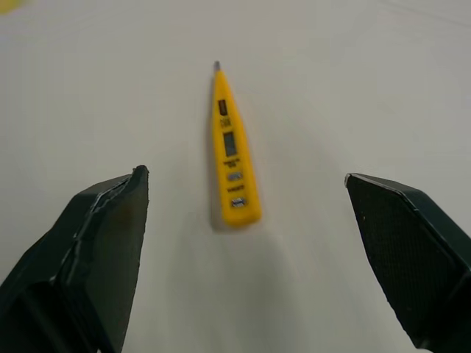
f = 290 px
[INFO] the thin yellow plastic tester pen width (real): 2 centimetres.
